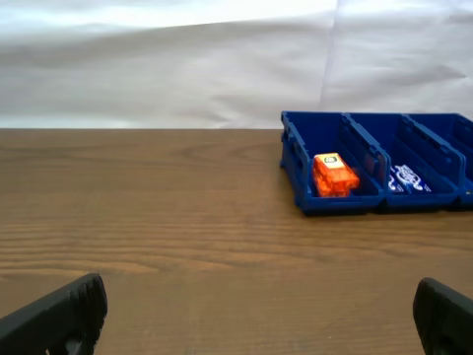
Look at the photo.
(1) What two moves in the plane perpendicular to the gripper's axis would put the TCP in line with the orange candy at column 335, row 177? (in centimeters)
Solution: right 8.3cm / down 10.3cm
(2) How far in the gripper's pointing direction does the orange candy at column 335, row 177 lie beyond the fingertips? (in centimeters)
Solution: 29.1cm
